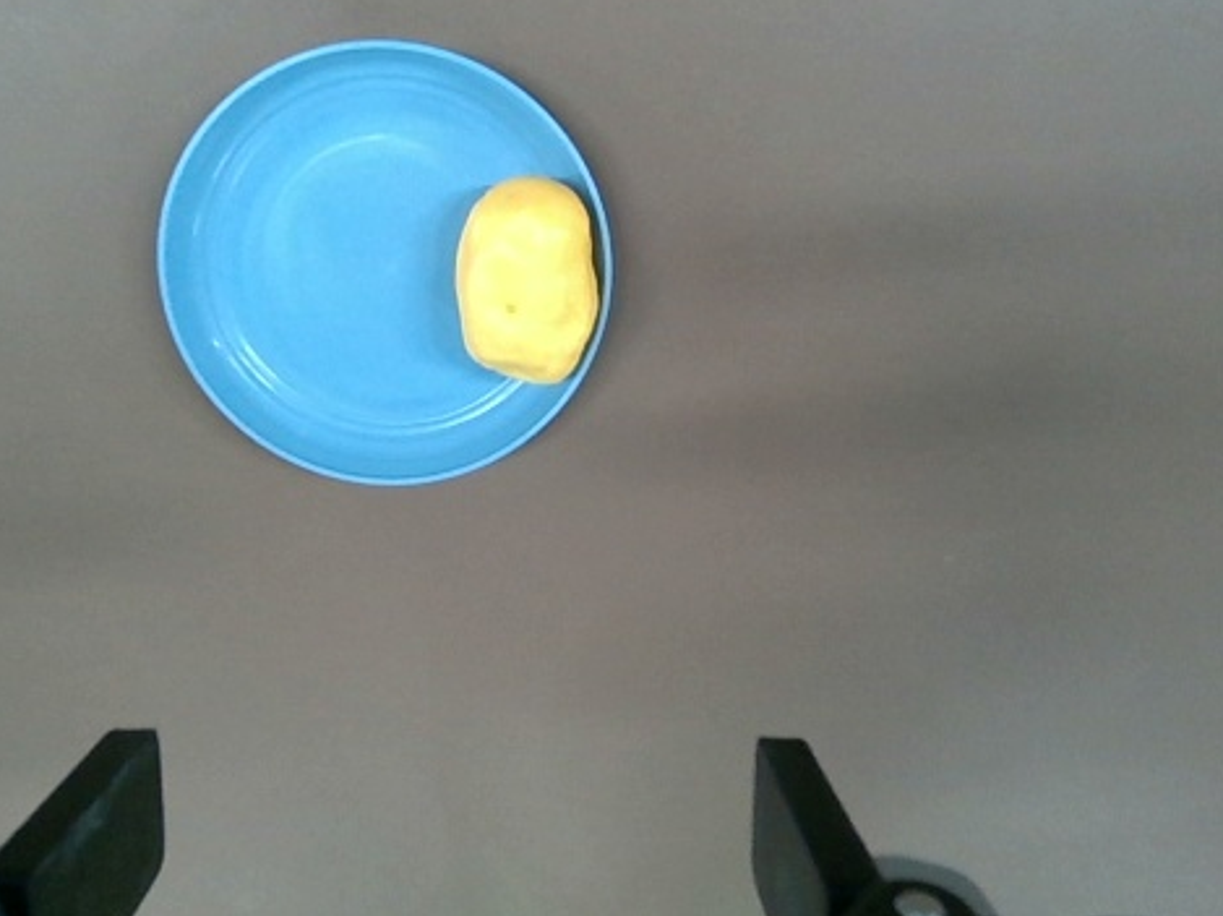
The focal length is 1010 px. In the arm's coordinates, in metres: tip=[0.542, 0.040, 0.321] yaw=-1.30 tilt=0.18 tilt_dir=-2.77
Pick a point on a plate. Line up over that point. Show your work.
Plate: at (322, 194)
Where the gripper would land: (487, 336)
Error right in the image ≈ -0.074 m
Error up in the image ≈ 0.058 m
Image right, in the arm's axes = (cos(yaw), sin(yaw)) = (cos(-1.30), sin(-1.30)) = (0.267, -0.964)
Image up, in the arm's axes = (-sin(yaw), cos(yaw)) = (0.964, 0.267)
Move = error right × image right + error up × image up = -0.074 × (0.267, -0.964) + 0.058 × (0.964, 0.267) = (0.036, 0.087) m
New position = tip + move = (0.542, 0.040) + (0.036, 0.087) = (0.578, 0.127) m
Length of the move = √(0.036² + 0.087²) = 0.094 m
Lined up already (within 0.02 m)? 0.094 ≥ 0.02, so no
